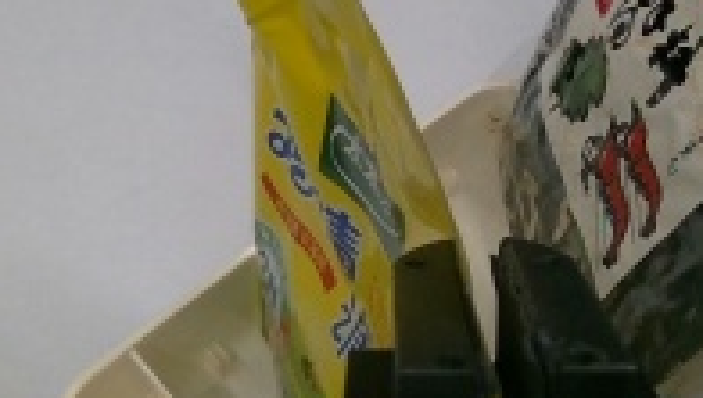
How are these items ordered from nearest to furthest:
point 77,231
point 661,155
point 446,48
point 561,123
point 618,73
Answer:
1. point 661,155
2. point 618,73
3. point 561,123
4. point 77,231
5. point 446,48

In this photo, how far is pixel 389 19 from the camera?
0.41 metres

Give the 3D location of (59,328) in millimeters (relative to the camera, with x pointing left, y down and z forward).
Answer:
(113, 51, 309)

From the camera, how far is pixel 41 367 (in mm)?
300

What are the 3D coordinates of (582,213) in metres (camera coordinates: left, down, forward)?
(-0.068, 0.004, 0.225)

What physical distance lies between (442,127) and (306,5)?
7.55 inches

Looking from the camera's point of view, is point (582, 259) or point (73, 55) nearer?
point (582, 259)

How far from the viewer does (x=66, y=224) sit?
336 mm

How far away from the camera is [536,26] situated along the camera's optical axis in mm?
419

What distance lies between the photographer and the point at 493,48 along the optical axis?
408 mm

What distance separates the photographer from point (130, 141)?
36.2cm

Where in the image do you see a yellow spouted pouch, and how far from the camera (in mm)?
(324, 127), 142 mm

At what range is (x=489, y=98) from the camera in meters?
0.33

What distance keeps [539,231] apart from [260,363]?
0.387ft

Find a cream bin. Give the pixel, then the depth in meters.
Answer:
(156, 396), 0.262 meters

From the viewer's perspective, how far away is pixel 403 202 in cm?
12.4

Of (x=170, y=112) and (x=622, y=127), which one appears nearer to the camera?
(x=622, y=127)

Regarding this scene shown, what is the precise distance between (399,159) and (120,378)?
0.531ft

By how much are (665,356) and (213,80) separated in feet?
0.86
